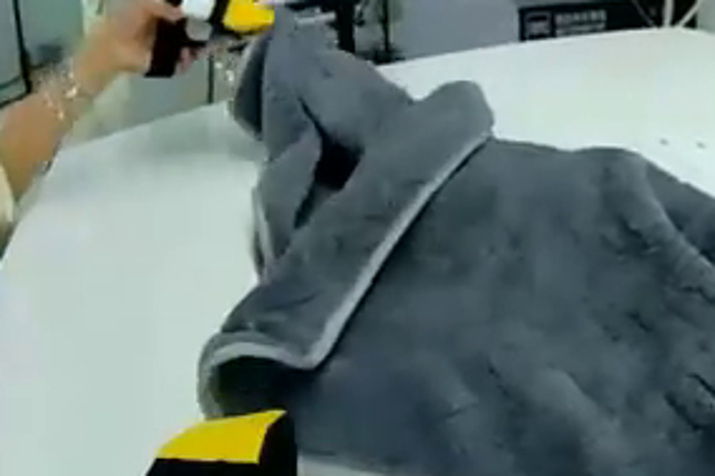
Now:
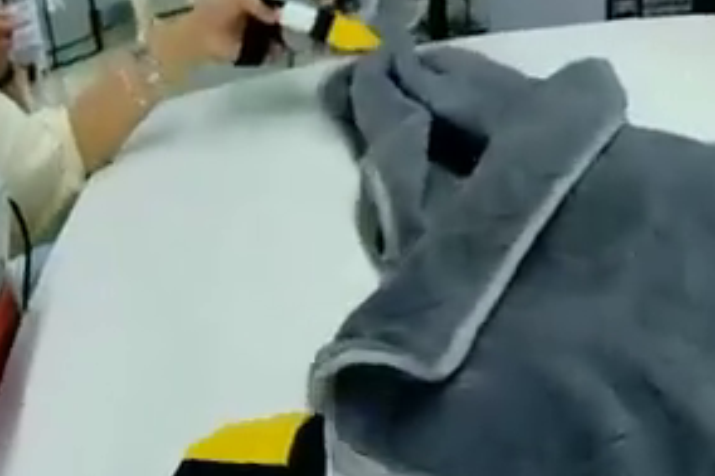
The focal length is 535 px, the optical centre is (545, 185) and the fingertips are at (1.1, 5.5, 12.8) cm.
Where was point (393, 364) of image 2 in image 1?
[270, 356]
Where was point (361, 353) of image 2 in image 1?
[242, 346]
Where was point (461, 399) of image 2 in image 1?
[330, 384]
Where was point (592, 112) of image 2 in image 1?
[458, 128]
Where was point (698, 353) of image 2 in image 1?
[542, 338]
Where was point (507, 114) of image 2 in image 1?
[381, 129]
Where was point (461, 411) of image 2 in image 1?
[329, 394]
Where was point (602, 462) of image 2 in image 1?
[439, 434]
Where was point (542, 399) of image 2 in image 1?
[395, 380]
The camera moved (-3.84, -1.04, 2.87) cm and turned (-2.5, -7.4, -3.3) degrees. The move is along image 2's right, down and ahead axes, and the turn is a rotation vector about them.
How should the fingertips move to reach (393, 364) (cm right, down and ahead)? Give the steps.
Match in image 1: (270, 356)
Lens distortion: too large to triangulate
Depth by eye ≈ 18.1 cm
Right of the camera ≈ -5.5 cm
Down from the camera ≈ 6.5 cm
From the fingertips = (right, down, depth) − fingertips = (-5.5, 6.5, 18.1) − (1.1, 5.5, 12.8) = (-6.6, 1.0, 5.3) cm
Would the fingertips close on that exact spot? no
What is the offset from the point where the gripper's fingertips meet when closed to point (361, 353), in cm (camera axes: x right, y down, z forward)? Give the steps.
Match in image 1: (242, 346)
Lens distortion: too large to triangulate
Depth by eye ≈ 17.6 cm
Right of the camera ≈ -6.6 cm
Down from the camera ≈ 6.0 cm
From the fingertips = (right, down, depth) − fingertips = (-6.6, 6.0, 17.6) − (1.1, 5.5, 12.8) = (-7.7, 0.5, 4.8) cm
Would the fingertips close on that exact spot? no
